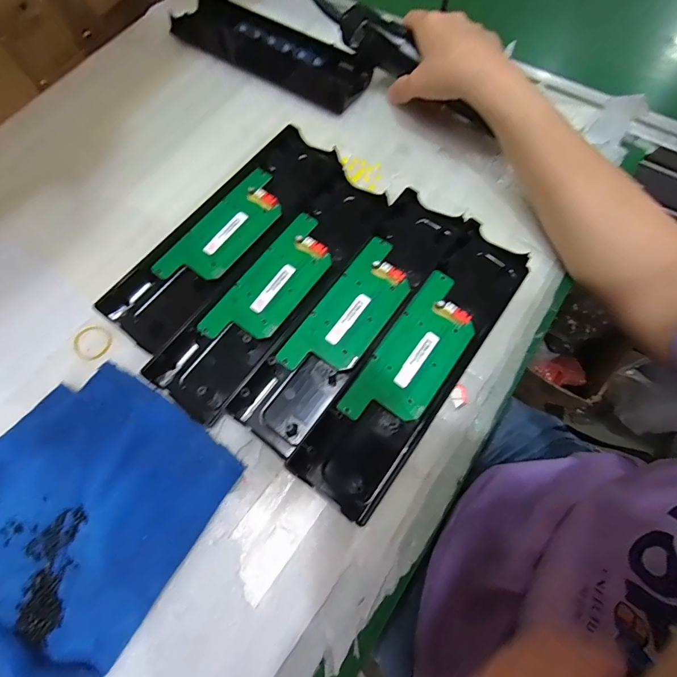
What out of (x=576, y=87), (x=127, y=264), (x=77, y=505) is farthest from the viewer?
(x=576, y=87)

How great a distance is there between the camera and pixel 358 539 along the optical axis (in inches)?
10.27

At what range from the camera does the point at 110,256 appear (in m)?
0.359

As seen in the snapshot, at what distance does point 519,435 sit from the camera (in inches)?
17.34

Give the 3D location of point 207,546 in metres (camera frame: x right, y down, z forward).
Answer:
(-0.089, 0.141, 0.258)

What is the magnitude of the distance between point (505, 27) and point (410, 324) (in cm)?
107.5

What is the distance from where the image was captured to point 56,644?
23.8 cm

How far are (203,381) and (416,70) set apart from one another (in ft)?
1.090

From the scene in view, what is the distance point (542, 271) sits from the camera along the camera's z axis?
33.2 centimetres

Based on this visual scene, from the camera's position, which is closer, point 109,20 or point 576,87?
point 576,87

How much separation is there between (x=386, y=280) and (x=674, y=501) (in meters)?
0.237

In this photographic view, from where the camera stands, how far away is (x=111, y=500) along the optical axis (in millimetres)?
271

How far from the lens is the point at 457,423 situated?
291 millimetres

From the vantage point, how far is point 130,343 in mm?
310

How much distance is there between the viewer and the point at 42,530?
26.5 cm

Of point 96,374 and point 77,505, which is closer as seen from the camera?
point 77,505

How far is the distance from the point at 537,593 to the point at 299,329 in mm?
263

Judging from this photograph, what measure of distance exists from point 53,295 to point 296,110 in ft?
0.987

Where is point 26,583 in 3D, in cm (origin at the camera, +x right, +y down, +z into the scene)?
(-20.7, 16.2, 25.3)

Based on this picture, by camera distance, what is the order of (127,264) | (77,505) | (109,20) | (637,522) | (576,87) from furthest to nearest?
(109,20), (576,87), (127,264), (77,505), (637,522)

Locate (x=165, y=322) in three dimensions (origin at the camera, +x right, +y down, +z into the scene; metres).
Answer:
(-0.141, -0.013, 0.311)

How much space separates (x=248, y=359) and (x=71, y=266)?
204mm
